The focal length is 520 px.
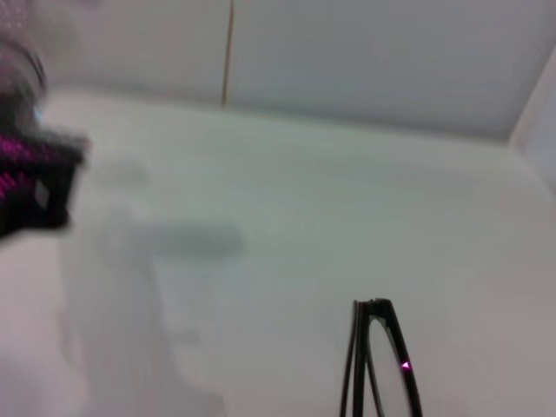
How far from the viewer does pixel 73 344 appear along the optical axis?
1.173 ft

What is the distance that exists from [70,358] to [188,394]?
0.082m

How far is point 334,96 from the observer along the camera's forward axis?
74.1cm

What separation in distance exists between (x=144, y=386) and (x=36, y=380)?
0.214 ft

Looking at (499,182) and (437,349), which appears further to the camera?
(499,182)

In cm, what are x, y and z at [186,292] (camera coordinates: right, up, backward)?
(-7.9, -6.7, -42.8)

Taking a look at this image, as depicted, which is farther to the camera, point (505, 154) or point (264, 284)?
point (505, 154)

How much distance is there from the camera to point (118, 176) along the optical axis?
55.2cm

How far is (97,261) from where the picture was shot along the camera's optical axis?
1.425 ft

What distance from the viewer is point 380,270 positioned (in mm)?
505

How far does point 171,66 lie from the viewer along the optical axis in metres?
0.698

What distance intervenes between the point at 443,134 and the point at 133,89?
451 mm

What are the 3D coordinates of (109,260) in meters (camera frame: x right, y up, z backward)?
(-0.145, -0.042, -0.439)

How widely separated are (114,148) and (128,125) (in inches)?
2.11

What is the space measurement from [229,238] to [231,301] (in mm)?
86

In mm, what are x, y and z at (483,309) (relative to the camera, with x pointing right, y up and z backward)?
(181, -91, -482)

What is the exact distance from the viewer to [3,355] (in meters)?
0.339

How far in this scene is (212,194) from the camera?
0.555 metres

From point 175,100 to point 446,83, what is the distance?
378mm

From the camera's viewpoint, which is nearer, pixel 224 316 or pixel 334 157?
pixel 224 316

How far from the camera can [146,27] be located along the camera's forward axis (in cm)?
66.5
